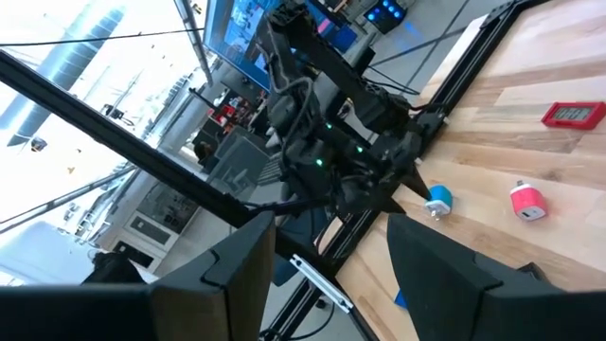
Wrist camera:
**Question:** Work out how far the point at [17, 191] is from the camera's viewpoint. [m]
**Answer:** about 3.5 metres

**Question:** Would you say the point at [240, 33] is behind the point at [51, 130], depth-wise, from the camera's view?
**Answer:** no

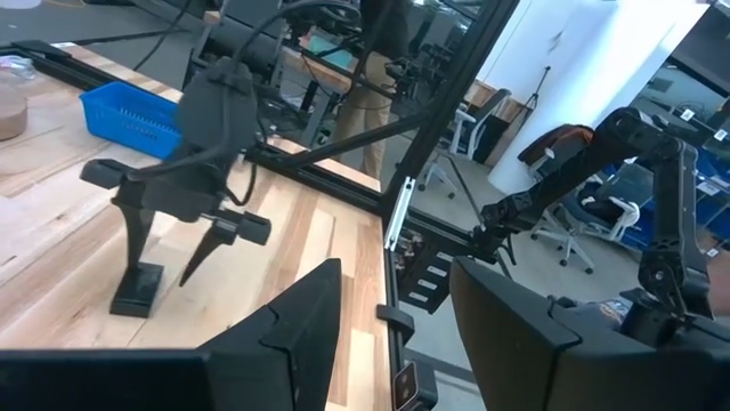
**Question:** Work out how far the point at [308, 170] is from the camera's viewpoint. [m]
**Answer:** about 0.8 metres

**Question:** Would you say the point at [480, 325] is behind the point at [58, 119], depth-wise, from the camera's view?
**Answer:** no

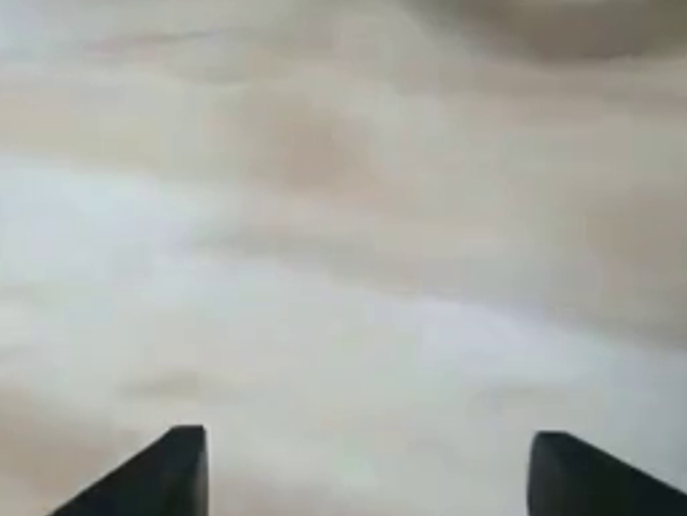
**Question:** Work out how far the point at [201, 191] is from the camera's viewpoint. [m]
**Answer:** about 0.3 metres

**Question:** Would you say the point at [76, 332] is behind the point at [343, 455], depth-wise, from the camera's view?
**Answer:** yes

